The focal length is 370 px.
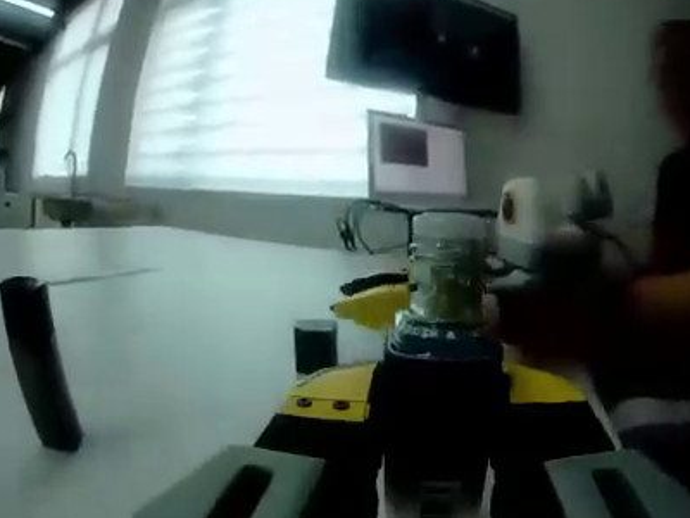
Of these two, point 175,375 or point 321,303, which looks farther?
point 321,303

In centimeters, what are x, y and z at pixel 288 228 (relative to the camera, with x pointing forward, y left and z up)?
(152.0, 23.6, 12.1)

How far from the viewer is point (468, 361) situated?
8.7 cm

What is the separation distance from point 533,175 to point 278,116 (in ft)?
3.540

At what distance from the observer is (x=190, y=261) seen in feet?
2.173

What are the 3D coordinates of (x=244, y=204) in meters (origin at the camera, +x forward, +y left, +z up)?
(1.603, 0.461, 0.231)

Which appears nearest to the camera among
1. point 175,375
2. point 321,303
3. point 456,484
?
point 456,484

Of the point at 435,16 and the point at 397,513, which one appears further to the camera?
the point at 435,16

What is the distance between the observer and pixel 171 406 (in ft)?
0.654

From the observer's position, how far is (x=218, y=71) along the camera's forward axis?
5.361 feet

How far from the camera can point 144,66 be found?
6.208 feet

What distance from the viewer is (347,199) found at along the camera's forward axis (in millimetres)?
1408

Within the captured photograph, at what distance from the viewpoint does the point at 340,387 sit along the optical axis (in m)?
0.100

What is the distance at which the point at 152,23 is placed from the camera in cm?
187.5

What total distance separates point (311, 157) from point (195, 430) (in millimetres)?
1374

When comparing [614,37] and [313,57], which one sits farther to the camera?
[313,57]

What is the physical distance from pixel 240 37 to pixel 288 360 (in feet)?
5.969

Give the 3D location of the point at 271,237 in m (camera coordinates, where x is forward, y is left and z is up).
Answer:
(1.559, 0.317, 0.086)

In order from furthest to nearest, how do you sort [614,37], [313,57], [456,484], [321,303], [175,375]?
[313,57] → [614,37] → [321,303] → [175,375] → [456,484]

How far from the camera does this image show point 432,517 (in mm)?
94

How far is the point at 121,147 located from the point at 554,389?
8.344 ft

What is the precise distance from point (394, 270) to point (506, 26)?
93.1cm

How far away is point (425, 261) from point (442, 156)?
109.4cm
